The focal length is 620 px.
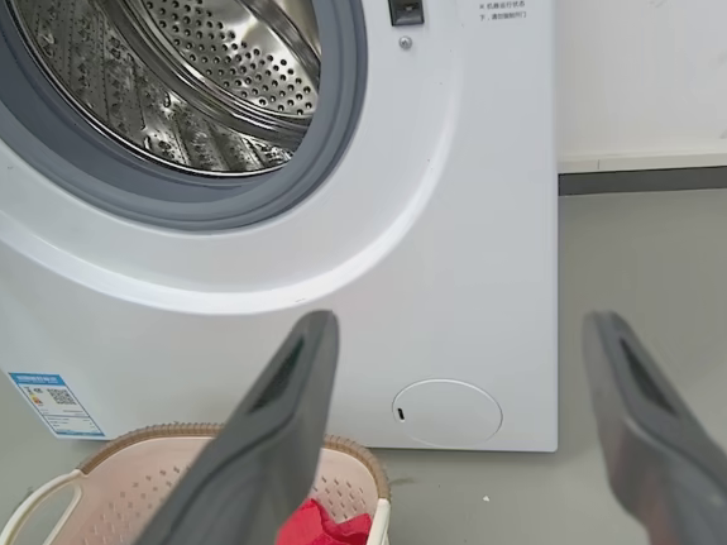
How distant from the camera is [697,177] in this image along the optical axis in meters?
1.034

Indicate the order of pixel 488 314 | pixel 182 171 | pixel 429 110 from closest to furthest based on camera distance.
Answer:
pixel 429 110 < pixel 488 314 < pixel 182 171

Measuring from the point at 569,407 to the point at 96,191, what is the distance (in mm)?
546

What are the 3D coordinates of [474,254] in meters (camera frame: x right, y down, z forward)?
(0.090, -0.015, 0.507)

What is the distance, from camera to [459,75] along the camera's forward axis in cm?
42.3

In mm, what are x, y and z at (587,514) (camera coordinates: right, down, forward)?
(228, 250, 613)

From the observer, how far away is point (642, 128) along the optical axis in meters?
1.014

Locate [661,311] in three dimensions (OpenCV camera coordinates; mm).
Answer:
(412, 54, 825)

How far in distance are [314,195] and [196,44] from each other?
455 millimetres

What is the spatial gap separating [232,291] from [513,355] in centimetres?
27.2

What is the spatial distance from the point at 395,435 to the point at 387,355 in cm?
12.5

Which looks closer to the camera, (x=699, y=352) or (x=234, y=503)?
(x=234, y=503)

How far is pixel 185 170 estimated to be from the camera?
0.609 m

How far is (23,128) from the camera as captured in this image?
566mm

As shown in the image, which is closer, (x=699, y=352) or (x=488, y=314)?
(x=488, y=314)

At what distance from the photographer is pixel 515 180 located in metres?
0.457

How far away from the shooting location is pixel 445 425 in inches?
25.64

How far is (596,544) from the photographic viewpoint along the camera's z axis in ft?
1.917

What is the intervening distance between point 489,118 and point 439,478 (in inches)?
16.69

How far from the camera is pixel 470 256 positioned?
0.507 m

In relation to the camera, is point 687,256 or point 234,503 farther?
point 687,256

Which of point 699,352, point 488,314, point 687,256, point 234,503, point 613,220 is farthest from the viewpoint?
point 613,220

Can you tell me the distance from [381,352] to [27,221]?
1.142 ft
